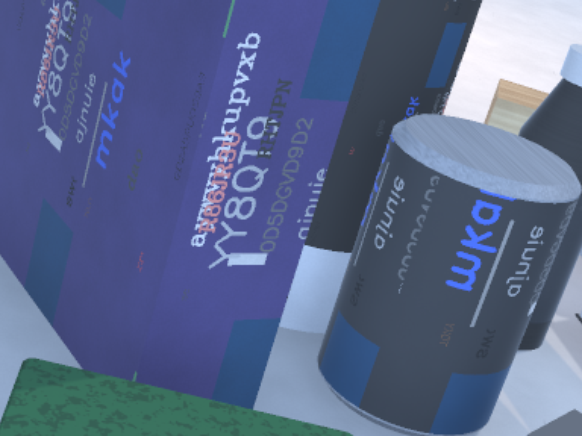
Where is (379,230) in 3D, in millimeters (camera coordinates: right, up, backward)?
(33, -5, -456)

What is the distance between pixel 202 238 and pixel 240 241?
0.051 ft

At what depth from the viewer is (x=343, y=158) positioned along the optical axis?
1.629 feet

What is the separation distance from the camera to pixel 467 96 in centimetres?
100.1

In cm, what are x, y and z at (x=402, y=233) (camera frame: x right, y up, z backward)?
(4.1, -0.6, -44.7)

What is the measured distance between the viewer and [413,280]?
1.467ft

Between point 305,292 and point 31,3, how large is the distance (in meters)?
0.166

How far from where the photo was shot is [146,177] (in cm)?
40.8

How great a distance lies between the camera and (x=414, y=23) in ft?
1.568

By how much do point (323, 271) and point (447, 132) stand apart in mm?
88

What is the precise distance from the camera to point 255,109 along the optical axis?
38.7 centimetres

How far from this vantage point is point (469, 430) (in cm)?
47.5

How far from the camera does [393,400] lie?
46.2 centimetres

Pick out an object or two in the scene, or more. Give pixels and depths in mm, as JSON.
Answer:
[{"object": "can", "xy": [444, 274], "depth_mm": 442}]
